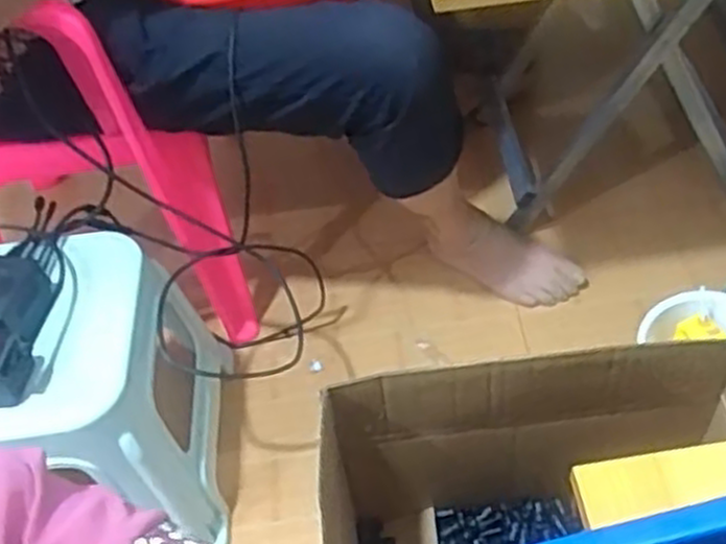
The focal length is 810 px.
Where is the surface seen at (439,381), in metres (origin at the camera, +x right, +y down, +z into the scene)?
(0.067, 0.095, 0.696)

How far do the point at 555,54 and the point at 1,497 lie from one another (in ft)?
3.889

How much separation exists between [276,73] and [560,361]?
38.9cm

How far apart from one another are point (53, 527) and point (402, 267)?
0.895m

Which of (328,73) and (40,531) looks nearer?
(40,531)

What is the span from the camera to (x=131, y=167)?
0.961 metres

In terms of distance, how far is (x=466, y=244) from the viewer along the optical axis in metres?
1.138

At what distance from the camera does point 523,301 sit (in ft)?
3.655

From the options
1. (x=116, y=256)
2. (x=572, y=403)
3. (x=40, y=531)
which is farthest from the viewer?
(x=116, y=256)

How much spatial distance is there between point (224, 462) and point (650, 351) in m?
0.552

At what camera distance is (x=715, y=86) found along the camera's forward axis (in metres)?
1.395

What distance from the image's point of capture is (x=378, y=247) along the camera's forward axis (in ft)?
4.022

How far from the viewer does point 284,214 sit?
1.298 meters

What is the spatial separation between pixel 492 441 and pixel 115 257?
17.39 inches

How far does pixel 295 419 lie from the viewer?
1037 millimetres

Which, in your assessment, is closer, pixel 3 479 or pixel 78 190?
pixel 3 479

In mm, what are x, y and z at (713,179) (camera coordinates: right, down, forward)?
(548, -144, 1228)

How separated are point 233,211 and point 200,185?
1.085ft

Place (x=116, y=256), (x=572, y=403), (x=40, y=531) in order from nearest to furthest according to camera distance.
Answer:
1. (x=40, y=531)
2. (x=572, y=403)
3. (x=116, y=256)

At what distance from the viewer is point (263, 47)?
80.9cm

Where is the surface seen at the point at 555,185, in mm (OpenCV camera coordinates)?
(270, -120, 1120)

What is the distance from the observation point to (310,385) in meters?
1.065

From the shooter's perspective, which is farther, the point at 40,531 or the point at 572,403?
the point at 572,403
